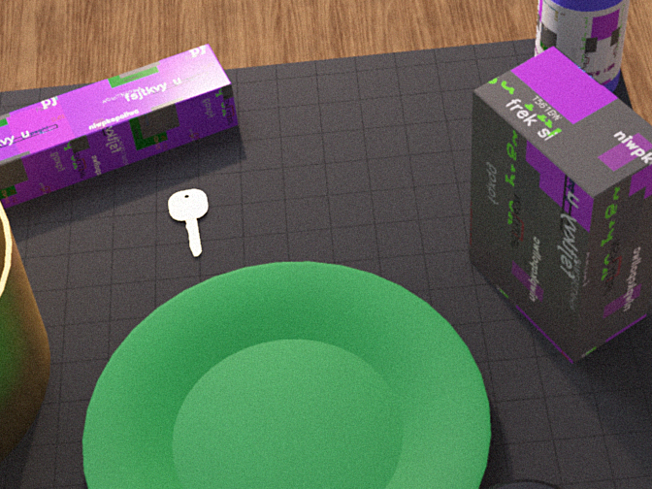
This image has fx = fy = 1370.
1. The key at <189, 213> is how far from the camera?
a. 180.2 cm
b. 341.0 cm
c. 645.2 cm
d. 95.2 cm
d
2. Need depth of the box at <107, 125> from the camera.
a. 44.6 cm
b. 20.8 cm
c. 205.1 cm
d. 95.6 cm
d
3. Point <493, 15> closer than 90 cm to the lens?
a. No
b. Yes
a
4. distance from camera to point <151, 59>?
a. 206.7 cm
b. 513.1 cm
c. 325.7 cm
d. 131.2 cm
a
